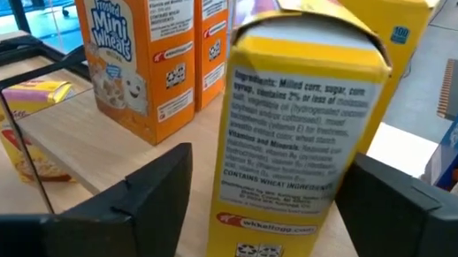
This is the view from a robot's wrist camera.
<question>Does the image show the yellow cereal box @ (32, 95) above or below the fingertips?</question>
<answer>above</answer>
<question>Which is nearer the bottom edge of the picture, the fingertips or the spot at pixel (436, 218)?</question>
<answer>the spot at pixel (436, 218)</answer>
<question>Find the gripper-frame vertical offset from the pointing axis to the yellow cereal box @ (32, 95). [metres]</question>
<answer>down by 0.038 m</answer>
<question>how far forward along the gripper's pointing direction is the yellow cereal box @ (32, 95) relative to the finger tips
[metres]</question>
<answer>0.178 m</answer>
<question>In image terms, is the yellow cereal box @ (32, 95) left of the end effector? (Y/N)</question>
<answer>Y</answer>
